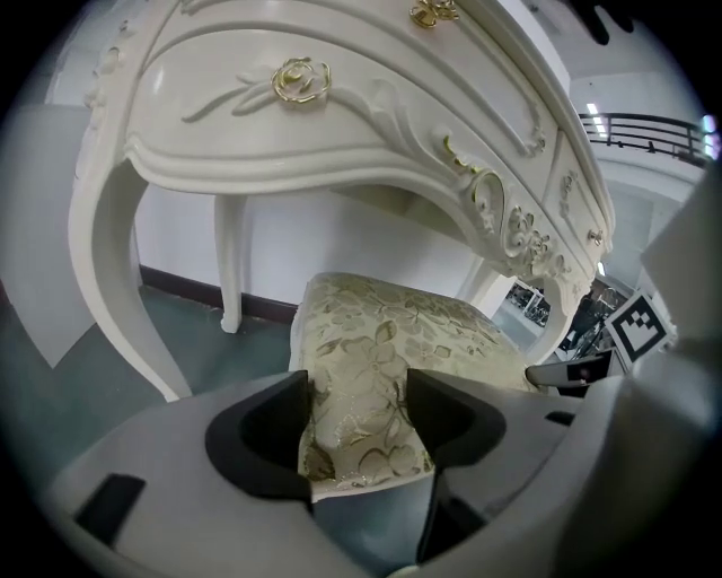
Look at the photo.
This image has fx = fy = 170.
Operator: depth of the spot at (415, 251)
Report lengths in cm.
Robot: 62cm
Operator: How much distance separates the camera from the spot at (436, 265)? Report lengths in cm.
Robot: 66cm
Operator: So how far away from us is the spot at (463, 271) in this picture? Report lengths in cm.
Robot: 69cm
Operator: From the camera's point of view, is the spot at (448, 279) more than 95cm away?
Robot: no
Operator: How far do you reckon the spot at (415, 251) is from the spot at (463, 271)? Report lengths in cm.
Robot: 26cm
